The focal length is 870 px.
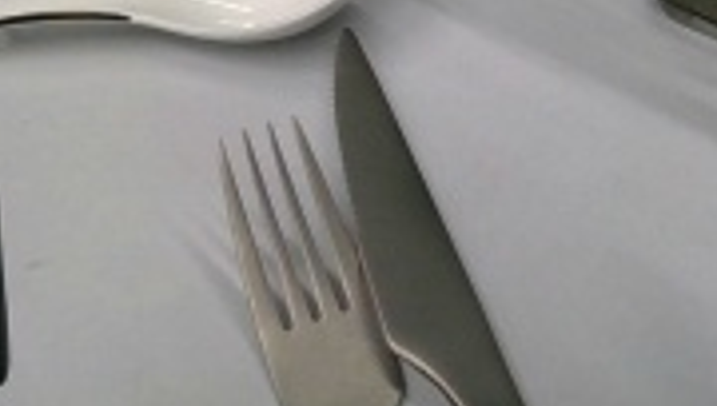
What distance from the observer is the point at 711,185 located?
0.18m

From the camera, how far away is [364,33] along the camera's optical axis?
228 mm

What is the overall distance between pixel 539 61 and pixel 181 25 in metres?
0.09

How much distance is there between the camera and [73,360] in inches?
6.69

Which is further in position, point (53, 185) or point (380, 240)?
point (53, 185)

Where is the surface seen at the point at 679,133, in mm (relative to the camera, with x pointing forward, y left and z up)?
(196, -71, 16)

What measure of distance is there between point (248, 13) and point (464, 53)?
0.06m

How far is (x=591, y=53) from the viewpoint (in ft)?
0.71

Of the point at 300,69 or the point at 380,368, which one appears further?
the point at 300,69

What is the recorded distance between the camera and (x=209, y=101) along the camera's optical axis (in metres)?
0.21

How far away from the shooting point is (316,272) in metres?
0.18

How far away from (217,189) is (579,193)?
0.261 ft

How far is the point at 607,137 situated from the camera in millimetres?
196

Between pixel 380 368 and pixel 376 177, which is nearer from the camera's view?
pixel 380 368

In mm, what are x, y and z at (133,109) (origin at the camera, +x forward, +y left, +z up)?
(216, 57, 24)

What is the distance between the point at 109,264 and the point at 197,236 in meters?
0.02

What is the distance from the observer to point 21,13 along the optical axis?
226 mm
